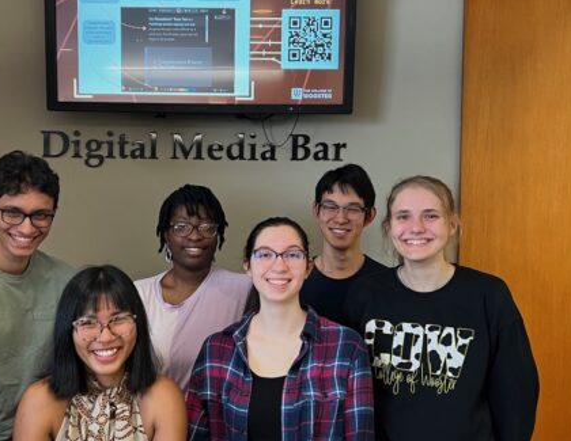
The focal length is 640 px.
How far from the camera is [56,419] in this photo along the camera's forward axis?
1.43 meters

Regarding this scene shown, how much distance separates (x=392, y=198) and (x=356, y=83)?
39.0 inches

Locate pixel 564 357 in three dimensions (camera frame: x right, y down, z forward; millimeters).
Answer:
(1088, 536, 2518)

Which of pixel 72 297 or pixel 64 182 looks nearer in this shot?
pixel 72 297

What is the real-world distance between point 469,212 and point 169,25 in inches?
54.1

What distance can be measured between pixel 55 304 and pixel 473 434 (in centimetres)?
117

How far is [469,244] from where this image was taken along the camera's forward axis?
8.39ft

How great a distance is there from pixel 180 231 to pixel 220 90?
2.44 ft

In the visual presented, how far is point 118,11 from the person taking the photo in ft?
8.22

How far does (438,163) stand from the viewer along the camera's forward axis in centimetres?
264

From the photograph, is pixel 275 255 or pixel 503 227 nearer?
pixel 275 255

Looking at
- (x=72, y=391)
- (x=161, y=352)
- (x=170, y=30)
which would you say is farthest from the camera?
(x=170, y=30)

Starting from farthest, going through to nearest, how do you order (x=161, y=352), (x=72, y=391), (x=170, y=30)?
(x=170, y=30)
(x=161, y=352)
(x=72, y=391)

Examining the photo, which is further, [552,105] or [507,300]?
[552,105]

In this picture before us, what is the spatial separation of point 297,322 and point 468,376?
46 centimetres

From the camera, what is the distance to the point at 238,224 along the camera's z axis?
265 centimetres

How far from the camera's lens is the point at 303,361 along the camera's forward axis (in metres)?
1.56

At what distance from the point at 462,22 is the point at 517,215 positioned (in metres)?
0.80

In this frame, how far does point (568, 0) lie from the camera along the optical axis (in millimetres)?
2552

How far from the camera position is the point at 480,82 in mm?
2563

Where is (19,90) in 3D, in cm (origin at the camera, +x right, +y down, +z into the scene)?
(-108, -53, 263)

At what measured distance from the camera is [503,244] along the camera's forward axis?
8.34ft

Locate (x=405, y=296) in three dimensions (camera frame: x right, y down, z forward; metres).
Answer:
(0.32, 0.21, 1.73)
